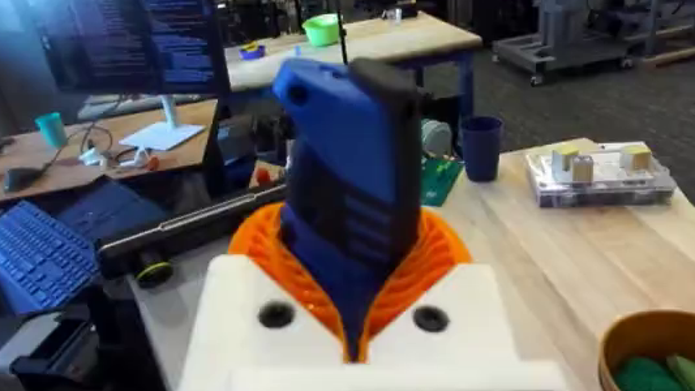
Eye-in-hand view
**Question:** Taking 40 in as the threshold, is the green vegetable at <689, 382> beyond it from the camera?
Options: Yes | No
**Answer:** No

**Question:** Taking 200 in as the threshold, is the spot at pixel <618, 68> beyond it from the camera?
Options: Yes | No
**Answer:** No

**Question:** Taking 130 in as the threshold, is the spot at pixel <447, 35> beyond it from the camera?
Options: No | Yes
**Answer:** No

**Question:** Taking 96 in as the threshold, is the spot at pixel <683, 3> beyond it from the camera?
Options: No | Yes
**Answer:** Yes

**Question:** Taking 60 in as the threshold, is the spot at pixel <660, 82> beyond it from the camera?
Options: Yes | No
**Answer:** Yes

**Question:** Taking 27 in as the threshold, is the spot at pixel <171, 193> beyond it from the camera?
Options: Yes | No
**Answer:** Yes

